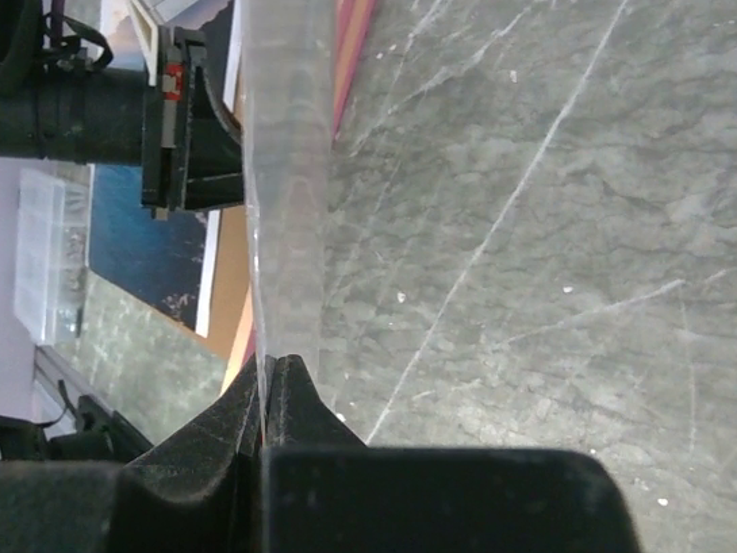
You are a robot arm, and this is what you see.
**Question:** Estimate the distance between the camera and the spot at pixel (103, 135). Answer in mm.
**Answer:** 315 mm

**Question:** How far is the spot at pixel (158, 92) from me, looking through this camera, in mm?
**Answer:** 304 mm

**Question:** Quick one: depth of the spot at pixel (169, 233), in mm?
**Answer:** 526 mm

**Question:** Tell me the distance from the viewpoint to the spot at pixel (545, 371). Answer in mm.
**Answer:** 289 mm

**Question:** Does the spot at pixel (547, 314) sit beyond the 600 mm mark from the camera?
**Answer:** nope

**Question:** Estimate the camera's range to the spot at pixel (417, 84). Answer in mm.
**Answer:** 339 mm

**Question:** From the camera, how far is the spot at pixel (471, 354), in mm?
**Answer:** 316 mm

